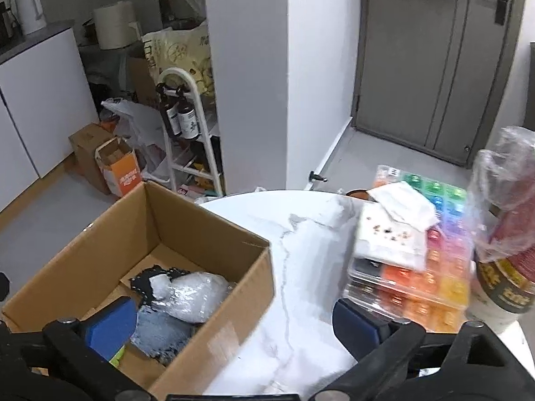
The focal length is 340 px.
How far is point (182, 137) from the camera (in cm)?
115.7
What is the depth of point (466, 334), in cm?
7.3
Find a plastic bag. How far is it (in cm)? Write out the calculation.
Position in the image: (195, 296)
Opposite edges: (175, 318), (210, 273)
Size in the image = sqrt((210 - 175)^2 + (318 - 273)^2) = 57 px
Real size: about 5.2 cm
Depth = focal length * real size / size in the image = 340 * 5.2 / 57 = 31.0 cm
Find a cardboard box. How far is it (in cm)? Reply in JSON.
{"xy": [151, 225], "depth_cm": 37.7}
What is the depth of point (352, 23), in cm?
128.4
